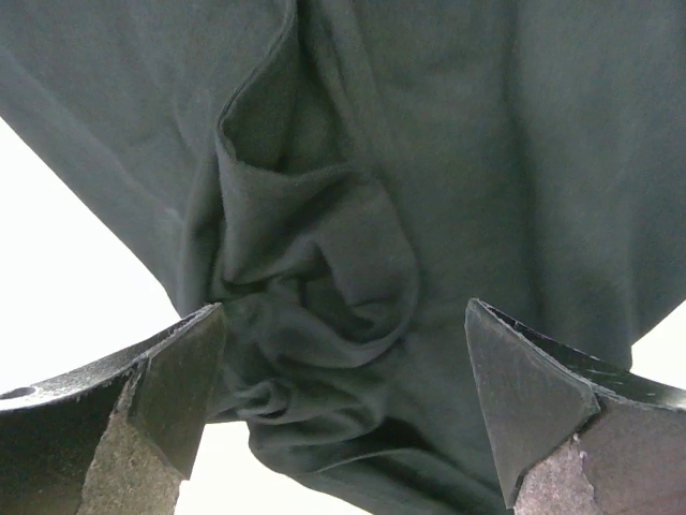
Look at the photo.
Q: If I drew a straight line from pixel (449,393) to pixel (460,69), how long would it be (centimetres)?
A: Roughly 13 centimeters.
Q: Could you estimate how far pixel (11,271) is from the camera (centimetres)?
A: Depth: 32 centimeters.
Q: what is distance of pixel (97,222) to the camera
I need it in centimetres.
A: 25 centimeters or so.
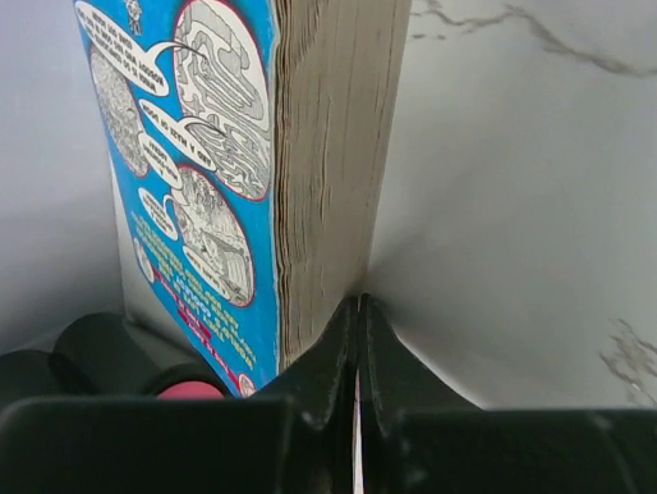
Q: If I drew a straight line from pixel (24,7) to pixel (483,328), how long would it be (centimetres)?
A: Roughly 21 centimeters.
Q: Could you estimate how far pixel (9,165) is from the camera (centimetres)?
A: Depth: 26 centimeters.
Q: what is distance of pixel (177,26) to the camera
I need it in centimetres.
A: 13 centimeters or so.
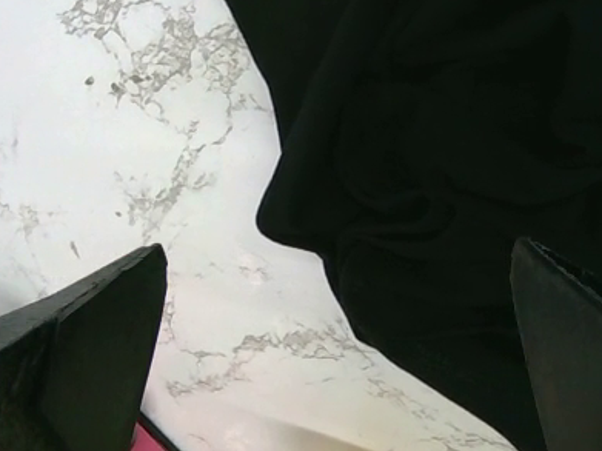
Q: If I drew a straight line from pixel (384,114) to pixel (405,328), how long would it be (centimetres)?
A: Roughly 8 centimeters.
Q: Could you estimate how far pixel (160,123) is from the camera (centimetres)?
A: Depth: 31 centimeters.
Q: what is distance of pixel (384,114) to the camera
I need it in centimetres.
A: 21 centimeters or so.
